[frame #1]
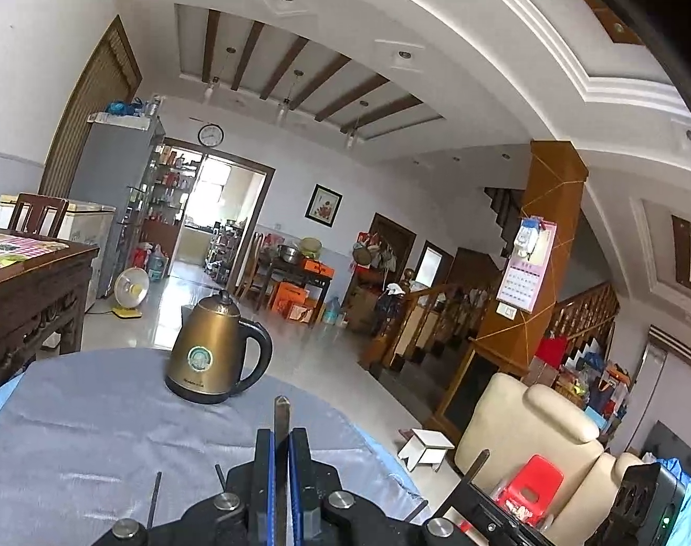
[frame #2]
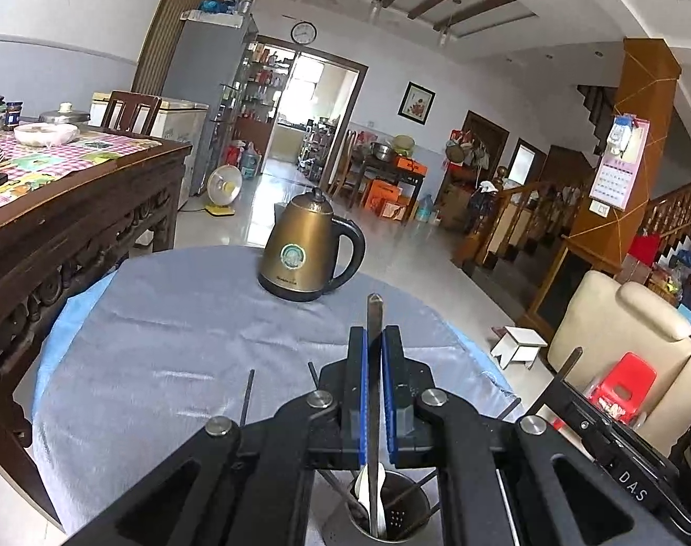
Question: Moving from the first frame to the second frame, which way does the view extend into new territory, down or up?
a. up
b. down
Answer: b

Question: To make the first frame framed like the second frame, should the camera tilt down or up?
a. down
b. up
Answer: a

